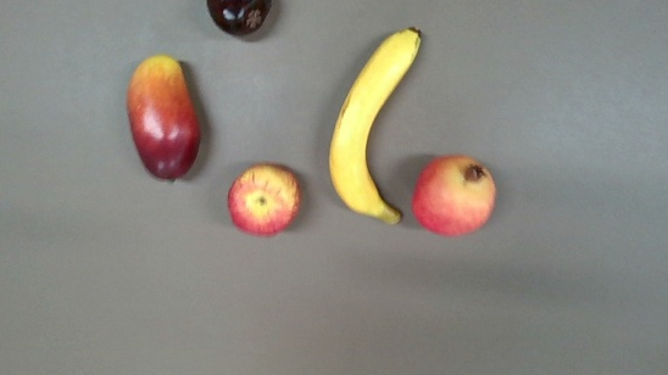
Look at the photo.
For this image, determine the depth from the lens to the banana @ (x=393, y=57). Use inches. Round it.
17 in
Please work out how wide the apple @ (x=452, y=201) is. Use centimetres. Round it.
7 cm
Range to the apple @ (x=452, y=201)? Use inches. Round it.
17 in
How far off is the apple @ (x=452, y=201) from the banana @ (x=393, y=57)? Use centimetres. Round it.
15 cm
